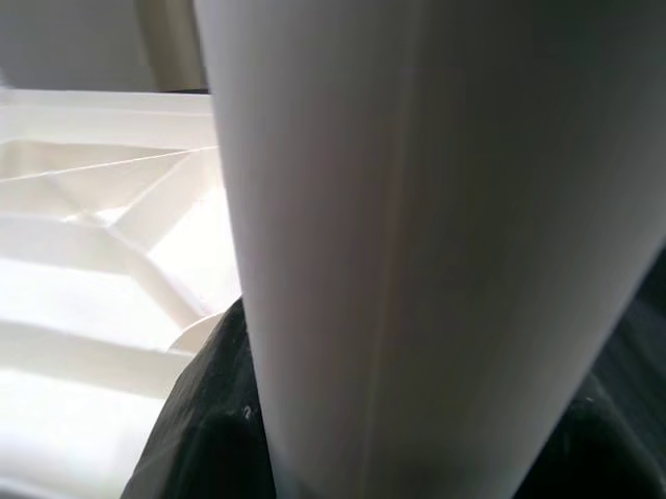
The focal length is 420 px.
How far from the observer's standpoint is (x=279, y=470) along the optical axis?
0.064 meters

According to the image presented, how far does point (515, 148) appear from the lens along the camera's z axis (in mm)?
41

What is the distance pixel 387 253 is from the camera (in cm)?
4.7

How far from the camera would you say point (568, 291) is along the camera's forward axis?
0.166ft

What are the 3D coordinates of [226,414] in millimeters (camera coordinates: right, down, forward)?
(-15, 23, 57)

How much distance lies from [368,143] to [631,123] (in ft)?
0.086

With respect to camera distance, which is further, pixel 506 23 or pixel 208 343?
pixel 208 343

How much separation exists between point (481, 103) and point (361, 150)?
1.2cm

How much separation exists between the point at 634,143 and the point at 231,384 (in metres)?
0.058

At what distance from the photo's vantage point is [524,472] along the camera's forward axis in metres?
0.061

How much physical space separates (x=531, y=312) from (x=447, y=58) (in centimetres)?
3.1

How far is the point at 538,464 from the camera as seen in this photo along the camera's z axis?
6.0 centimetres

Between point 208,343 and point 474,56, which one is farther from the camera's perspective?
point 208,343

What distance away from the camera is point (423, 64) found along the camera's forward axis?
0.039 metres

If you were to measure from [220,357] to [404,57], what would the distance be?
0.162ft

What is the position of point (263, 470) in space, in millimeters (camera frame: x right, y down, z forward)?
(-10, 34, 62)

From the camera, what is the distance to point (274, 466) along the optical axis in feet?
0.209

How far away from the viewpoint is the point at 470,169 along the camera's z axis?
4.2 cm

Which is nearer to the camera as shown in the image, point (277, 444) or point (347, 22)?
point (347, 22)

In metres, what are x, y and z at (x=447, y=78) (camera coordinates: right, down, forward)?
(0.011, -0.015, 0.039)
